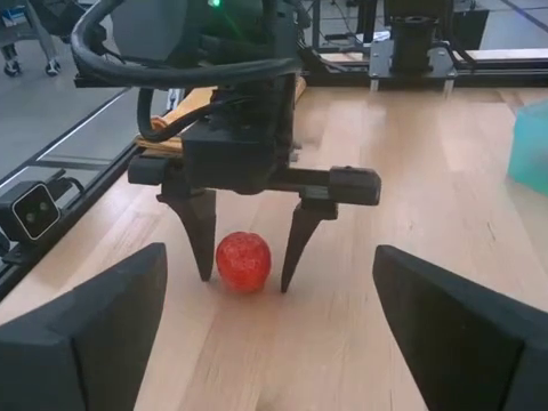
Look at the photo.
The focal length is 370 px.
Is the distance from the camera to pixel x=38, y=264 smaller than the distance from the camera to pixel x=349, y=352?
(a) Yes (b) No
(b)
Tell me the distance between the camera and pixel x=242, y=233.
(a) 0.56 m (b) 0.29 m (c) 1.09 m (d) 0.15 m
(b)
As seen in the photo, which lies farther from the camera: pixel x=422, y=99 or pixel x=126, y=204?
(a) pixel x=126, y=204 (b) pixel x=422, y=99
(b)
ok so pixel x=122, y=325 and pixel x=85, y=123, which one is further away from the camera in this shot
(a) pixel x=122, y=325 (b) pixel x=85, y=123
(b)
Tell me the distance between pixel x=85, y=123 and pixel x=422, y=99.
(a) 5.26 m (b) 2.90 m
(b)
Give me the direct distance from pixel x=242, y=233 to pixel x=349, y=352.
(a) 0.26 m (b) 0.11 m (c) 0.39 m (d) 0.17 m
(b)
